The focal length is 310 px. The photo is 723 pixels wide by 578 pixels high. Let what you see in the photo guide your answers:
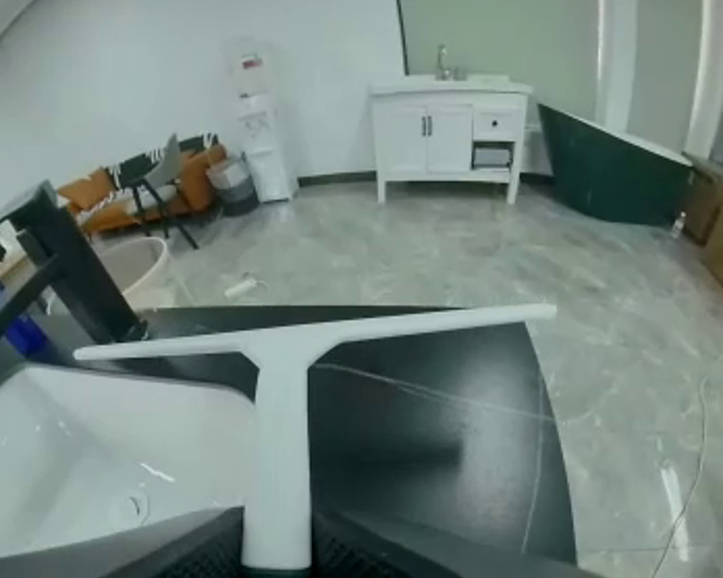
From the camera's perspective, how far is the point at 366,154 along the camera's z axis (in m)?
2.470

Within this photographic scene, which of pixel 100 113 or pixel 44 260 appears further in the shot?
pixel 100 113

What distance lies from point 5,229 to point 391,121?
3704 mm

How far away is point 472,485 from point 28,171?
428.9 centimetres

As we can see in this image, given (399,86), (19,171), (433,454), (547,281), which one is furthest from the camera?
(19,171)

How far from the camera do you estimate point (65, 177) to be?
8.293 feet

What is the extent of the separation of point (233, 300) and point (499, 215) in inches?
65.34

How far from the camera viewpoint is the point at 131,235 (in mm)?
2421

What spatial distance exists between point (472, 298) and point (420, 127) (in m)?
1.153

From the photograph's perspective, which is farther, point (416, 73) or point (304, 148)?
point (304, 148)

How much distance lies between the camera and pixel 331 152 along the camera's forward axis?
247.8 centimetres

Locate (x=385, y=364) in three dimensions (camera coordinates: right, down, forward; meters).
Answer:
(0.019, 0.055, 0.228)

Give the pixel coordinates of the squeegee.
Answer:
(277, 439)

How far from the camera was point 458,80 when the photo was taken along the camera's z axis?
2054 millimetres

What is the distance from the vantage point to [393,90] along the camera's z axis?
1.801 metres

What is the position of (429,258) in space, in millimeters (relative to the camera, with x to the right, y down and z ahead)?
(346, -157, 1663)

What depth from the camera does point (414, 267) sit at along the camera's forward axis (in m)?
1.612

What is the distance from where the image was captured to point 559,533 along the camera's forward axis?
0.436ft
